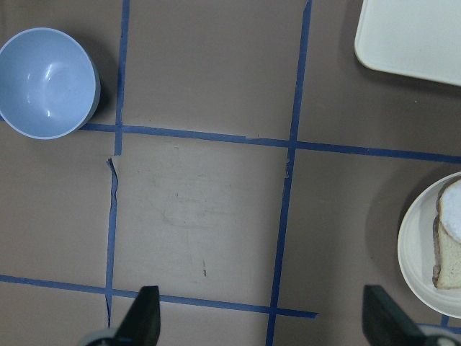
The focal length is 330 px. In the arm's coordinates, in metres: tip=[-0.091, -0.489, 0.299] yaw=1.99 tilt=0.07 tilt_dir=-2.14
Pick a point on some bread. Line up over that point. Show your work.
Bread: at (447, 223)
Spot straight below the gripper: (252, 204)
Offset right in the picture ≈ 0.250 m
Offset up in the picture ≈ -0.024 m
Picture right, in the arm's axes = (cos(yaw), sin(yaw)) = (cos(1.99), sin(1.99)) = (-0.407, 0.913)
Picture up, in the arm's axes = (-sin(yaw), cos(yaw)) = (-0.913, -0.407)
Move = offset right · picture right + offset up · picture up = 0.250 · (-0.407, 0.913) + (-0.024) · (-0.913, -0.407) = (-0.080, 0.238) m
New position = tip + move = (-0.091, -0.489) + (-0.080, 0.238) = (-0.171, -0.251) m
Length of the move = √((-0.080)² + 0.238²) = 0.251 m
Lined up before the move (within 0.02 m)? 0.251 ≥ 0.02, so no
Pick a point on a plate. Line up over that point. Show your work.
Plate: at (415, 244)
Spot straight below the gripper: (252, 204)
Offset right in the picture ≈ 0.220 m
Offset up in the picture ≈ -0.056 m
Picture right, in the arm's axes = (cos(yaw), sin(yaw)) = (cos(1.99), sin(1.99)) = (-0.407, 0.913)
Picture up, in the arm's axes = (-sin(yaw), cos(yaw)) = (-0.913, -0.407)
Move = offset right · picture right + offset up · picture up = 0.220 · (-0.407, 0.913) + (-0.056) · (-0.913, -0.407) = (-0.038, 0.224) m
New position = tip + move = (-0.091, -0.489) + (-0.038, 0.224) = (-0.129, -0.265) m
Length of the move = √((-0.038)² + 0.224²) = 0.227 m
Lined up before the move (within 0.02 m)? 0.227 ≥ 0.02, so no
